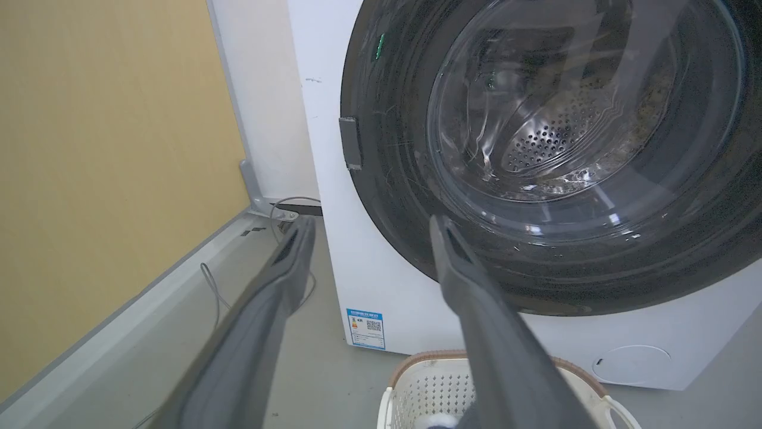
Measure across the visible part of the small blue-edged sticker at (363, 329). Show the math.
Actual span: about 6.8 cm
Edge pixels: (349, 329), (383, 329)
Span in the image = 383 - 349 = 34 px
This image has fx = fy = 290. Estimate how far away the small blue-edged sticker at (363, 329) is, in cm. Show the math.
Distance = focal length * actual span / span in the image = 290 * 6.8 / 34 = 58.0 cm
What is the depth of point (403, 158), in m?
0.36
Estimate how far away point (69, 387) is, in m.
0.58
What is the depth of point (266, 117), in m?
1.00
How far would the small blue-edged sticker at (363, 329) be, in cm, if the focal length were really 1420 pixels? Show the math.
Distance = focal length * actual span / span in the image = 1420 * 6.8 / 34 = 284.0 cm
